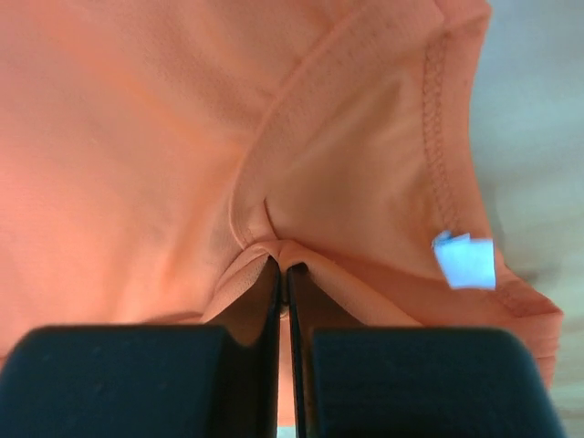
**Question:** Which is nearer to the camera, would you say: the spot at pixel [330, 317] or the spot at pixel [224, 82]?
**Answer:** the spot at pixel [330, 317]

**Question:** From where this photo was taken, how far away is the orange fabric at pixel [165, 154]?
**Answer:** about 0.123 m

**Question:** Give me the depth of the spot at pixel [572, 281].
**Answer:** about 0.141 m

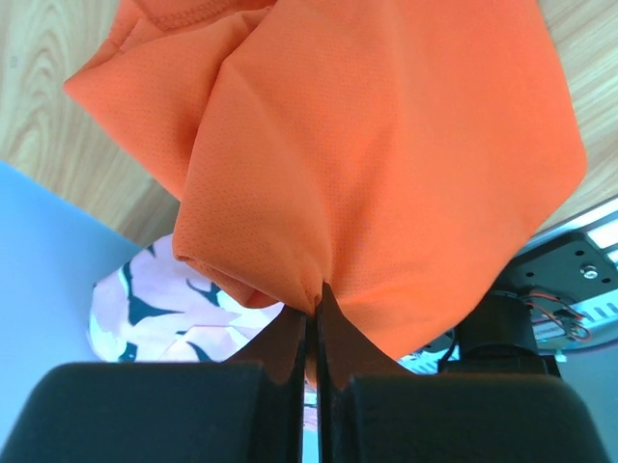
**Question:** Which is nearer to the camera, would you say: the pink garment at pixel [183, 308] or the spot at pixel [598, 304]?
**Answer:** the pink garment at pixel [183, 308]

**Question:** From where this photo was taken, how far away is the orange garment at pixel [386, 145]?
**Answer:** about 0.152 m

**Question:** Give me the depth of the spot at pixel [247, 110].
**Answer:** about 0.115 m

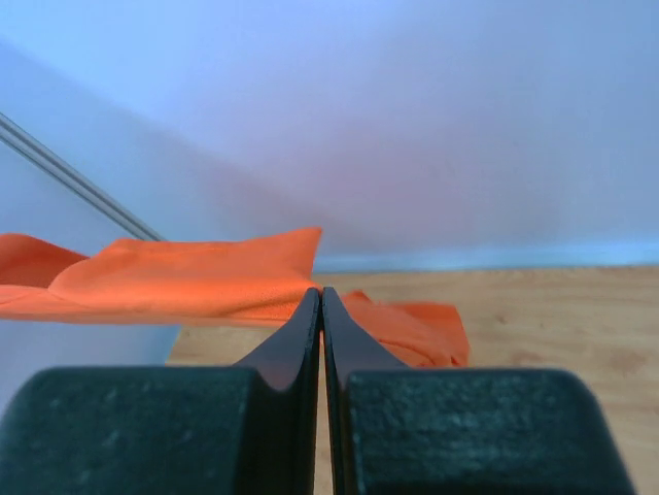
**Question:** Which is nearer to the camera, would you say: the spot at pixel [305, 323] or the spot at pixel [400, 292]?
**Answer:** the spot at pixel [305, 323]

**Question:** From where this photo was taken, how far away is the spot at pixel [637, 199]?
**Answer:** about 0.500 m

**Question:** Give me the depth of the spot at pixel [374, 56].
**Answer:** about 0.431 m

